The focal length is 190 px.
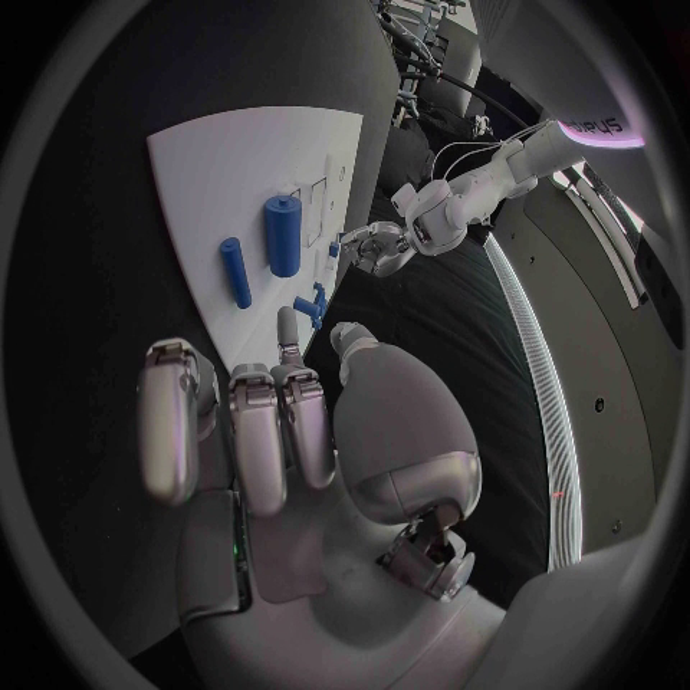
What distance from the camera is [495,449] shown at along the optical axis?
895mm

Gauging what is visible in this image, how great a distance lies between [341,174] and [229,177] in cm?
25.1

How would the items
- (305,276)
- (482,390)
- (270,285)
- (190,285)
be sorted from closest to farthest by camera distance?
(190,285) → (270,285) → (305,276) → (482,390)

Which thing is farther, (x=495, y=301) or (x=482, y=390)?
(x=495, y=301)

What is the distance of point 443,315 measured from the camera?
4.426 ft

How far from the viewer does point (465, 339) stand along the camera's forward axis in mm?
1270

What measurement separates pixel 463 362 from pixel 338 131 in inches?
51.81

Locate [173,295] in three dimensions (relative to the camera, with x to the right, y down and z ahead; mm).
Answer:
(-107, -25, 96)

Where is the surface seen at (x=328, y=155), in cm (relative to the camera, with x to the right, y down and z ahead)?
(-1.6, -20.8, 21.9)

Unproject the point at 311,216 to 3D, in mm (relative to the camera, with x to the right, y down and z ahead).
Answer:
(-35, -126, 218)

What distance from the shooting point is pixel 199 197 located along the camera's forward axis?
83 mm

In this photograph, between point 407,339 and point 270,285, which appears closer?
point 270,285

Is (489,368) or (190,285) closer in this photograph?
(190,285)

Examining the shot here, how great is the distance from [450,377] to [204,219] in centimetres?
128.3

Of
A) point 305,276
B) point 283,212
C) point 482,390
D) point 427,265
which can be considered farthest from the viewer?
point 427,265

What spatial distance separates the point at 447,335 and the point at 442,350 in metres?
0.14

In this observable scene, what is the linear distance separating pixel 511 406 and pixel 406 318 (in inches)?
38.02

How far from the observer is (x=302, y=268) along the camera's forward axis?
0.27m

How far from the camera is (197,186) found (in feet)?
0.26

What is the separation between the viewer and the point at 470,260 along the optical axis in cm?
199.0

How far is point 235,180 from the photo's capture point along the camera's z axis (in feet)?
0.34

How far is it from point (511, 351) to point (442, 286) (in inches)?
31.84

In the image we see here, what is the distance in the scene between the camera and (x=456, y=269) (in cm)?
176.3
